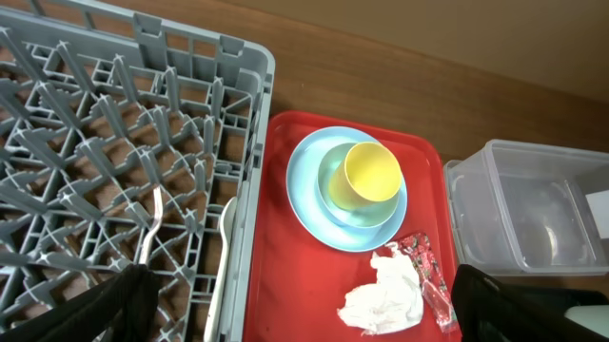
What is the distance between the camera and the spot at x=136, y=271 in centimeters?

8.6 centimeters.

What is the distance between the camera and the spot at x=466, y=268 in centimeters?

8.9 centimeters.

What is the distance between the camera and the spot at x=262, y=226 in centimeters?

40.1 centimeters.

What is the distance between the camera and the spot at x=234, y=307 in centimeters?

27.1 centimeters.

